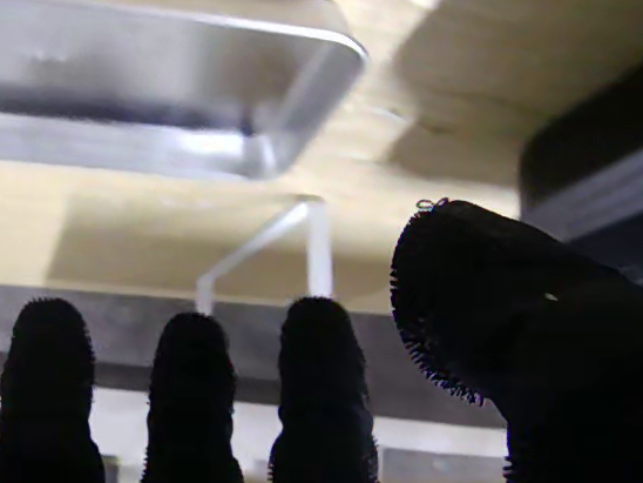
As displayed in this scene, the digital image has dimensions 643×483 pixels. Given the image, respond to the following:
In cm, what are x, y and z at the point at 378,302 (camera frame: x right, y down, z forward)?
(4.9, 5.7, 62.4)

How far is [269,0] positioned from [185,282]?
0.364 m

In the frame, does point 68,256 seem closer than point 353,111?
No

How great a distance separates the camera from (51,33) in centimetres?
21.3

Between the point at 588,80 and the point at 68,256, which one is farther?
the point at 68,256

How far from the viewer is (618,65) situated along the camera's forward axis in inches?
10.38

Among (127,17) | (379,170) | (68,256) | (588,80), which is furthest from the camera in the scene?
(68,256)

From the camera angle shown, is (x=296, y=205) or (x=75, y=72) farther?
(x=296, y=205)

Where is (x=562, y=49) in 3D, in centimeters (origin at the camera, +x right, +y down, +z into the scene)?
(8.4, -6.8, 25.2)

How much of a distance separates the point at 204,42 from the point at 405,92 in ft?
0.286

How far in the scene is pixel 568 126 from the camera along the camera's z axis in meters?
0.294

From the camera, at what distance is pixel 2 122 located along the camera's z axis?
0.858 feet

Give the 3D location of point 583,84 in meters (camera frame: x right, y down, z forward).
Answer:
(0.099, -0.061, 0.275)

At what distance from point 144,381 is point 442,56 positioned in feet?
1.359

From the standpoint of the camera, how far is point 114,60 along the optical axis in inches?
9.10

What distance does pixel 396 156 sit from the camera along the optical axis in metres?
0.327

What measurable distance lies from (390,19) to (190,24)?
0.067 meters

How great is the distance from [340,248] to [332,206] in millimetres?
83

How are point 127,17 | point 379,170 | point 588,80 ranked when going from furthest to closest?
1. point 379,170
2. point 588,80
3. point 127,17

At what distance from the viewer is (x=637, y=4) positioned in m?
0.231

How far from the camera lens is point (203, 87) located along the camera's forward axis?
0.254 meters

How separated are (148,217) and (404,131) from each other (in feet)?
0.570

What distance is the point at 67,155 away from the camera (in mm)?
273
